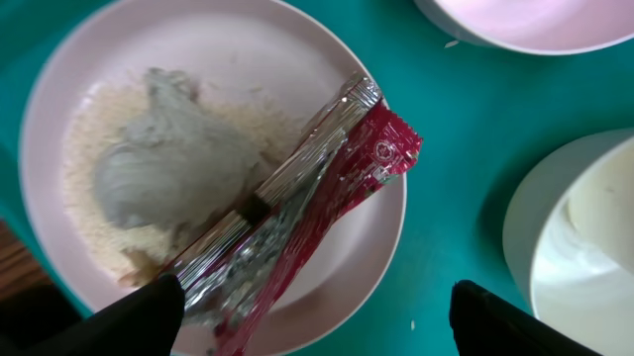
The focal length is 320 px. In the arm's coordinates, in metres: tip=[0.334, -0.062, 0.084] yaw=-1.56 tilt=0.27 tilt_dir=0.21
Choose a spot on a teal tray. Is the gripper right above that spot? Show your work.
Teal tray: pixel (498, 104)
Where the gripper would land: (321, 245)
Gap right in the image ≈ 0.086 m
Gap up in the image ≈ 0.059 m
Image right, in the arm's axes = (cos(yaw), sin(yaw)) = (cos(-1.56), sin(-1.56)) = (0.011, -1.000)
Image up, in the arm's axes = (-sin(yaw), cos(yaw)) = (1.000, 0.011)
Move = gap right × image right + gap up × image up = 0.086 × (0.011, -1.000) + 0.059 × (1.000, 0.011) = (0.060, -0.085) m
Goal = tip + move = (0.334, -0.062) + (0.060, -0.085) = (0.394, -0.147) m
Distance to move = √(0.060² + (-0.085)²) = 0.104 m
Lined up (within 0.02 m)? 0.104 ≥ 0.02, so no
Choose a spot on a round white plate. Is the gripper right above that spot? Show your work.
Round white plate: pixel (245, 43)
Where the gripper would land: (321, 245)
Gap right in the image ≈ -0.038 m
Gap up in the image ≈ 0.085 m
Image right, in the arm's axes = (cos(yaw), sin(yaw)) = (cos(-1.56), sin(-1.56)) = (0.011, -1.000)
Image up, in the arm's axes = (-sin(yaw), cos(yaw)) = (1.000, 0.011)
Move = gap right × image right + gap up × image up = -0.038 × (0.011, -1.000) + 0.085 × (1.000, 0.011) = (0.085, 0.039) m
Goal = tip + move = (0.334, -0.062) + (0.085, 0.039) = (0.419, -0.023) m
Distance to move = √(0.085² + 0.039²) = 0.094 m
Lined up (within 0.02 m)? 0.094 ≥ 0.02, so no
